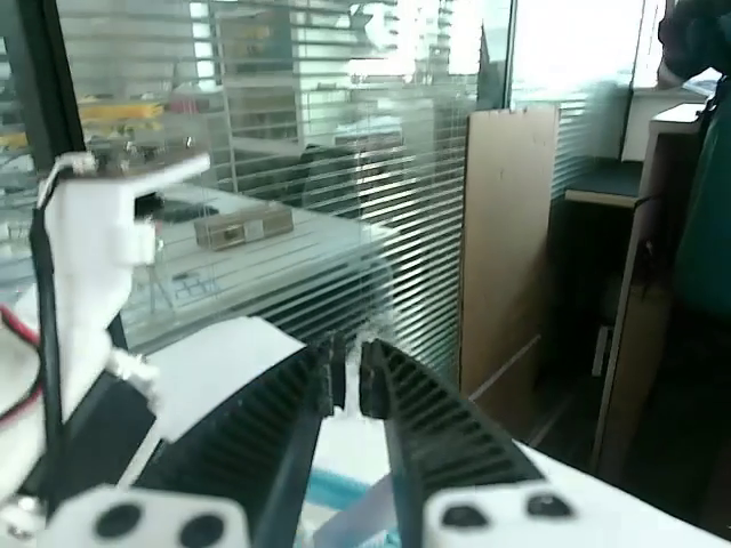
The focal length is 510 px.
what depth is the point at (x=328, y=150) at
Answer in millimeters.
around 903 mm
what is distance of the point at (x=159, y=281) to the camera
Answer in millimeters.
around 736 mm
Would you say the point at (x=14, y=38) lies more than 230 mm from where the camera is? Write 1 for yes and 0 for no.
1
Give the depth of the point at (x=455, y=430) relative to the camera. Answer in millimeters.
around 96 mm
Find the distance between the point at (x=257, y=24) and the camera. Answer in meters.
around 0.75 m
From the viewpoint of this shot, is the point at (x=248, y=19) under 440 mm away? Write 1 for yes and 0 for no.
0
